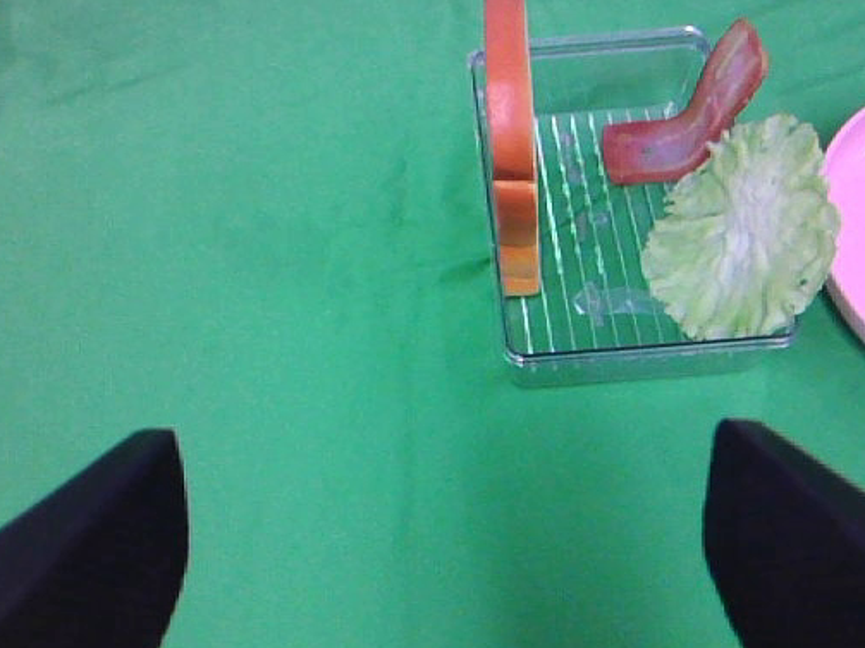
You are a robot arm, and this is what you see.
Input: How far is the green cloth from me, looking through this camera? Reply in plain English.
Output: That's 18.8 inches.
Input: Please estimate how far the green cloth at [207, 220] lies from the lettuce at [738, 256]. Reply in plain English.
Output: It's about 11.2 inches.
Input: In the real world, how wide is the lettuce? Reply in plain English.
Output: Probably around 4.2 inches.
